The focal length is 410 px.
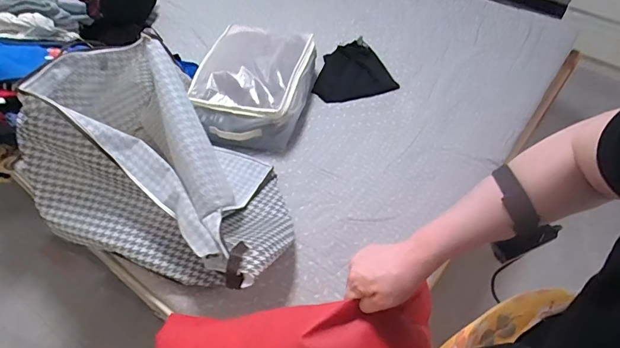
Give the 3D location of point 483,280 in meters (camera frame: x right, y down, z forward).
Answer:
(0.449, 0.276, 1.052)

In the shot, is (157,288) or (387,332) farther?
(157,288)

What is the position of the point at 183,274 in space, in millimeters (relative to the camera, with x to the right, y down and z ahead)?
(-301, 239, 969)

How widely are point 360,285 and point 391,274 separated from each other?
39 millimetres

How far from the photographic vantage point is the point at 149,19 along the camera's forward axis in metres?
1.74

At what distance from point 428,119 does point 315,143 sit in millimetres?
389

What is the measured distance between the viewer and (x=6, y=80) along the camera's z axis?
1131 millimetres

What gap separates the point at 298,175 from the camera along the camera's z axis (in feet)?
4.03

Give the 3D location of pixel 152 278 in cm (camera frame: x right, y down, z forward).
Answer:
(-39.6, 26.4, 102.6)

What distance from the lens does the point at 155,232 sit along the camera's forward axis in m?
1.01

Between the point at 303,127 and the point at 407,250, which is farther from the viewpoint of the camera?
the point at 303,127

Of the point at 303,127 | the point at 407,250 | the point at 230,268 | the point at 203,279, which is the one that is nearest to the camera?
the point at 407,250

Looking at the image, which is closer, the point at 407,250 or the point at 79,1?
the point at 407,250

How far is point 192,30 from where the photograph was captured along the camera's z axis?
1713 millimetres

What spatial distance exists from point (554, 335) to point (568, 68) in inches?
67.12

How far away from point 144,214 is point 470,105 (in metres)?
1.13

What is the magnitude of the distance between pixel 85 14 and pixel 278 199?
0.98 m

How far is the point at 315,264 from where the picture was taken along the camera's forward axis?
41.37 inches

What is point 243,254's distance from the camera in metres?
0.82

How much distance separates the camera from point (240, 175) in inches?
45.58

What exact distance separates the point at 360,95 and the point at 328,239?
0.62 m

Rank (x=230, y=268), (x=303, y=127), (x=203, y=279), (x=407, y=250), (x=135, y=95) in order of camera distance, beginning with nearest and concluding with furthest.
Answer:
1. (x=407, y=250)
2. (x=230, y=268)
3. (x=203, y=279)
4. (x=135, y=95)
5. (x=303, y=127)

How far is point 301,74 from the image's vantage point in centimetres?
131.2
